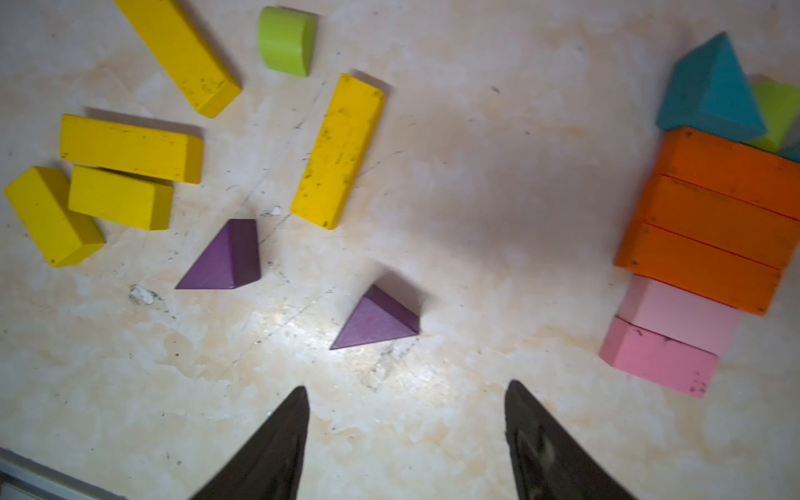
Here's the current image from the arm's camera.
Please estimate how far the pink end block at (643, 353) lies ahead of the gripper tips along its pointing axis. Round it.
around 3 inches
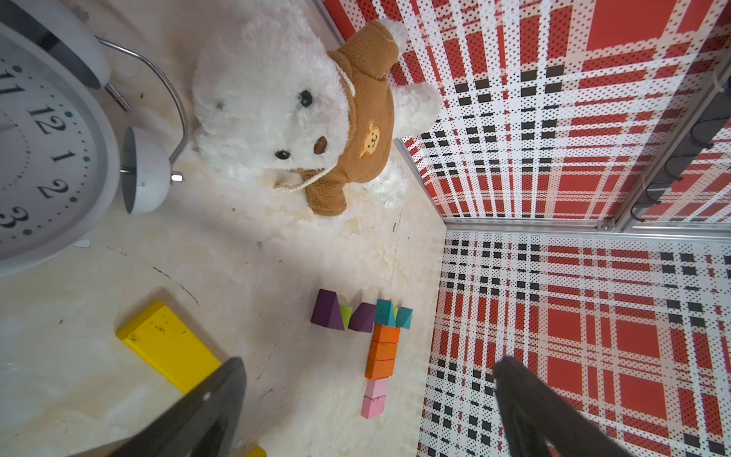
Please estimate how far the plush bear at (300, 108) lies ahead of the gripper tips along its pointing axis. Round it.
around 6 inches
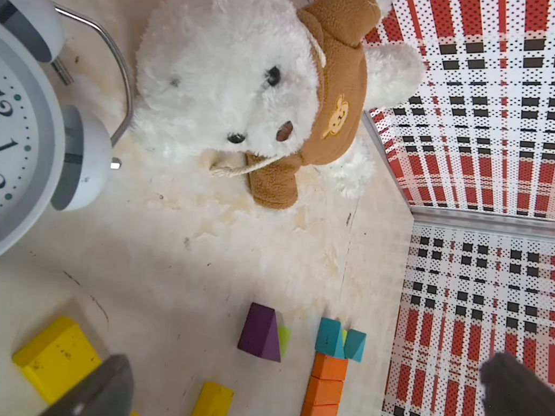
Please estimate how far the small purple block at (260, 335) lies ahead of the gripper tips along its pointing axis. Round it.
around 7 inches
